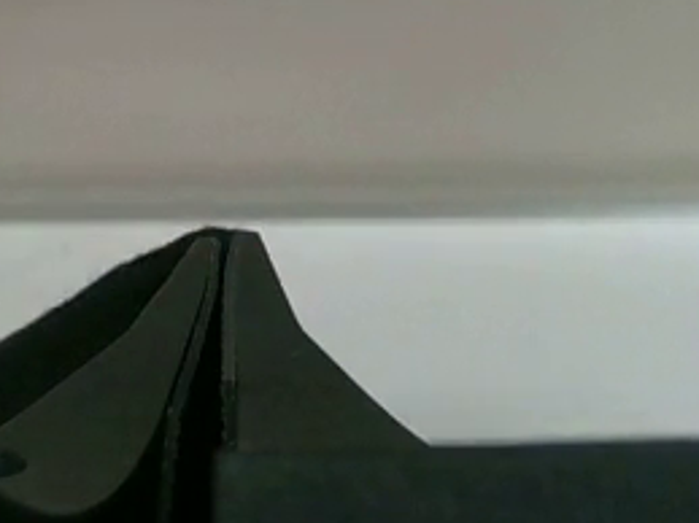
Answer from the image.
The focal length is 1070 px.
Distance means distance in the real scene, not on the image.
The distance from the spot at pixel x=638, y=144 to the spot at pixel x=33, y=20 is 0.471 metres.
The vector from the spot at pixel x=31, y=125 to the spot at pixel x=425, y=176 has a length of 0.352 metres.
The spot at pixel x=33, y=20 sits 0.812 metres from the camera.
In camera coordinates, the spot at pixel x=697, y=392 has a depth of 0.690 metres.
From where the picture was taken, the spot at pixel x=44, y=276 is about 0.893 metres away.
